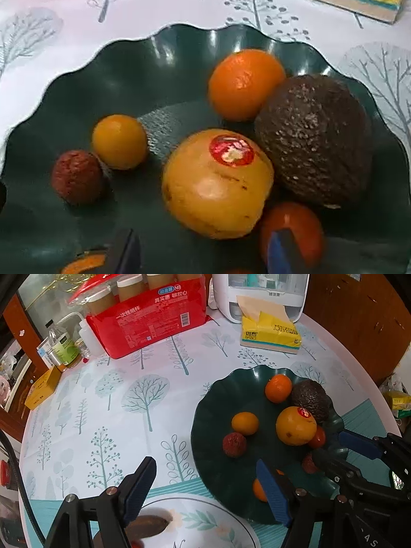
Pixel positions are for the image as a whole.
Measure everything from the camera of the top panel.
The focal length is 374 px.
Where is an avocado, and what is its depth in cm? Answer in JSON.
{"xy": [315, 138], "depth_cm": 16.7}
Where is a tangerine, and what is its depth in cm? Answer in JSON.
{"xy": [246, 83], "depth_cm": 20.3}
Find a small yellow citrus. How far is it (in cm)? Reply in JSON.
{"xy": [119, 141], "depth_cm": 20.1}
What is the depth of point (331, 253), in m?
0.175
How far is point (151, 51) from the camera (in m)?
0.251
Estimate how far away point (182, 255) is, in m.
0.191
